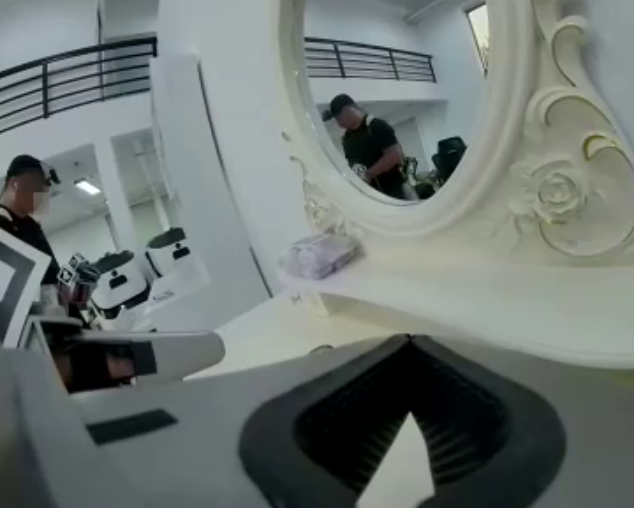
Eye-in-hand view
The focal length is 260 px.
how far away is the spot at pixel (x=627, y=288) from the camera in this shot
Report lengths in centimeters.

13.8cm

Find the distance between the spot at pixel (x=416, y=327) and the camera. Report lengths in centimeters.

41.4cm

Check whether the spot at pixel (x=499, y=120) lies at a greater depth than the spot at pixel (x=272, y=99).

no

